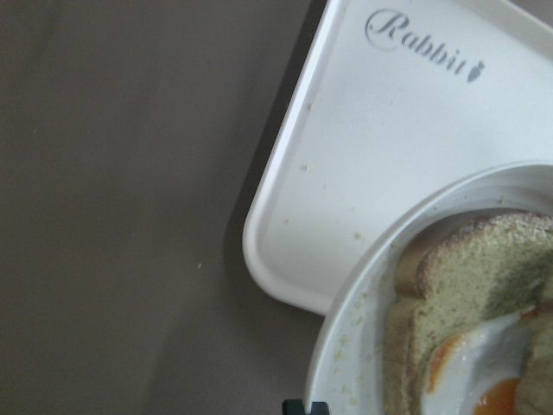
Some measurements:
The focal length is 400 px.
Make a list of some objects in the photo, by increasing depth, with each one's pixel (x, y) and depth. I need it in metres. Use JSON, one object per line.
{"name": "bread slice", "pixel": [457, 274], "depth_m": 0.155}
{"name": "white bowl", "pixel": [346, 371], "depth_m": 0.156}
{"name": "bread slice", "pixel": [534, 396], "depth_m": 0.160}
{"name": "fried egg", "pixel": [478, 371], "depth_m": 0.163}
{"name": "white rectangular tray", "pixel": [395, 103], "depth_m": 0.251}

